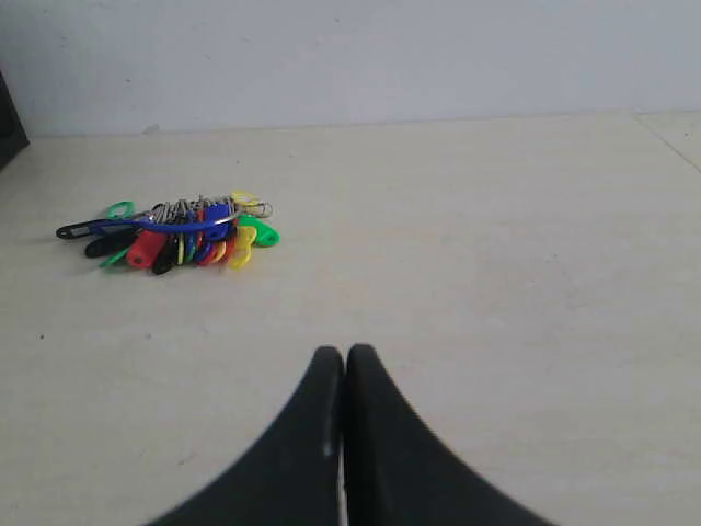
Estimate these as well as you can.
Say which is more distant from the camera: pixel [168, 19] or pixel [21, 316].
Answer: Measured from the camera, the farther of pixel [168, 19] and pixel [21, 316] is pixel [168, 19].
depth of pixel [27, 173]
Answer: From the look of it, pixel [27, 173] is 59.4 cm from the camera.
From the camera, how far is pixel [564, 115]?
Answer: The z-distance from the camera to pixel [564, 115] is 66.3 cm.
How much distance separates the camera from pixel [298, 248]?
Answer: Measured from the camera, pixel [298, 248] is 45.8 cm away.
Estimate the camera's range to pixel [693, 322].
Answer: Looking through the camera, pixel [693, 322] is about 36.5 cm away.
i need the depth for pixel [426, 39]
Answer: The picture puts pixel [426, 39] at a depth of 60.7 cm.
